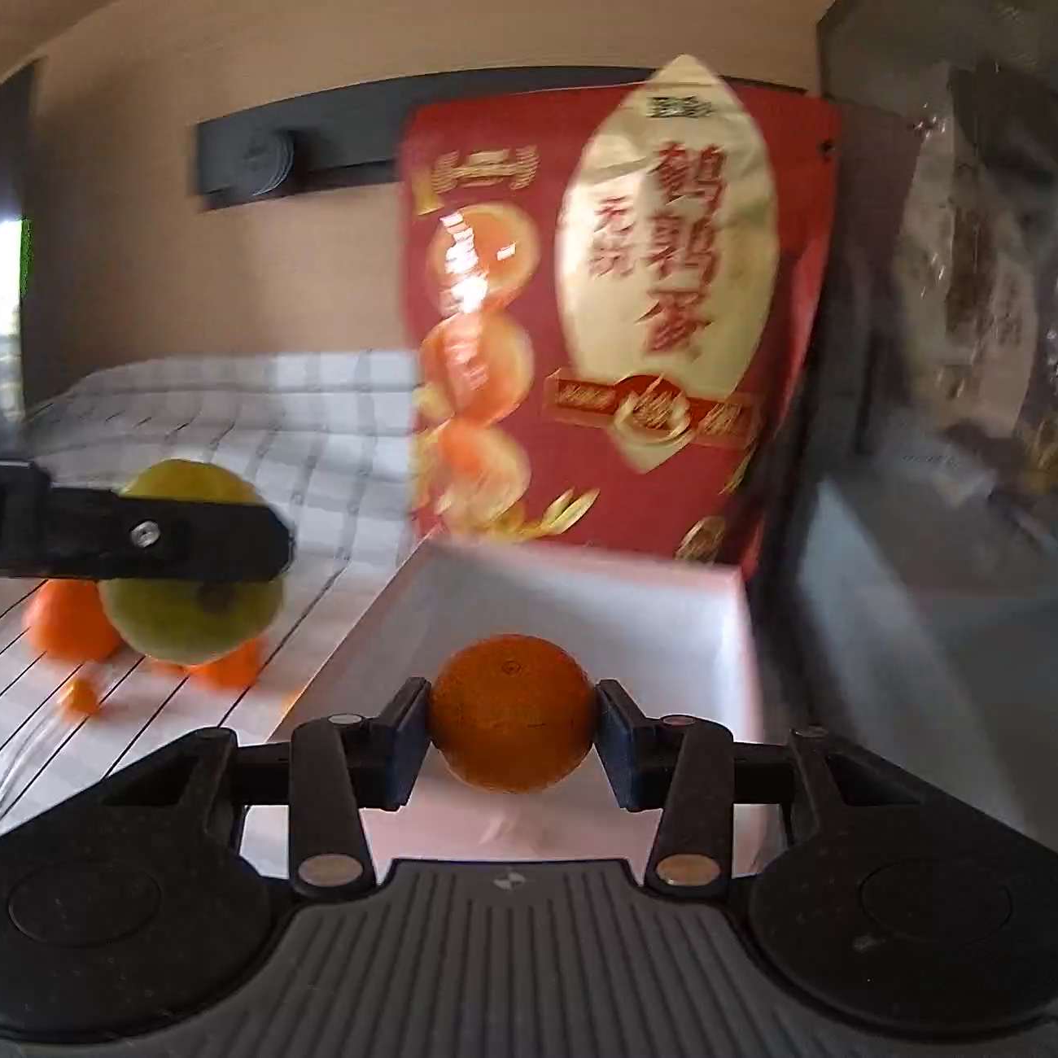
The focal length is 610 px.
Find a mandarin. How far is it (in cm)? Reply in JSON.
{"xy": [513, 714], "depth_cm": 11.4}
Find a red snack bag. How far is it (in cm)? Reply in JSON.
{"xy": [614, 259], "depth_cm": 30.2}
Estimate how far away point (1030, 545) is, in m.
0.24
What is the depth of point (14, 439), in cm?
41.5
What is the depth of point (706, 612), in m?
0.35
